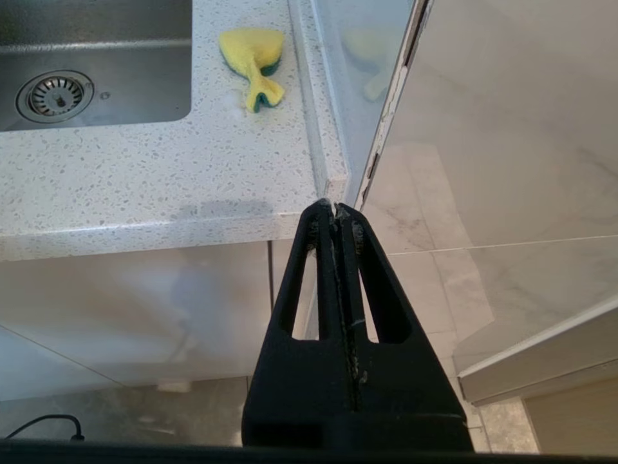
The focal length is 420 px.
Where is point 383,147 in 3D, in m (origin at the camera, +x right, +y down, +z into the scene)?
(0.040, -0.045, 0.221)

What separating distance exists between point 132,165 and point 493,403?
41.67 inches

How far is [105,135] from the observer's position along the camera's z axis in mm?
324

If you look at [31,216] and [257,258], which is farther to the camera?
[257,258]

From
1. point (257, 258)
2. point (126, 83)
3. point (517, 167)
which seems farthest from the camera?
point (126, 83)

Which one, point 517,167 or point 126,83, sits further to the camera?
point 126,83

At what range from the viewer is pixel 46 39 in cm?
64.1

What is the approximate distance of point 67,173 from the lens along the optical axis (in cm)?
30.4

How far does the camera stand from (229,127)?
1.098 ft

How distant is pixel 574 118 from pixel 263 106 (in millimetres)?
223

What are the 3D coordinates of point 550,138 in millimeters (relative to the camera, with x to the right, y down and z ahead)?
(134, -52, 233)

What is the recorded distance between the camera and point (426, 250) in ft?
1.166

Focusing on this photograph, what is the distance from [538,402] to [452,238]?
902mm

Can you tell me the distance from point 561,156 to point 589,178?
46 millimetres

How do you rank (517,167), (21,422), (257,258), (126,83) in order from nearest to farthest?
(517,167) < (257,258) < (126,83) < (21,422)

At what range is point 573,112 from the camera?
0.704 feet

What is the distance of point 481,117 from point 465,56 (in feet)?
0.145

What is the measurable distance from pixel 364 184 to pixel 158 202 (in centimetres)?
15.0

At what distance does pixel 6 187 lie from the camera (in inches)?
11.58

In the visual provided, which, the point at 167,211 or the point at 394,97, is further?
the point at 167,211

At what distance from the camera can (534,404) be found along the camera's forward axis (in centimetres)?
102.2

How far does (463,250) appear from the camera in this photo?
36.6cm

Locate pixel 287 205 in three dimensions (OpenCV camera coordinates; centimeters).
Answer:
(-1.6, -1.9, 30.3)
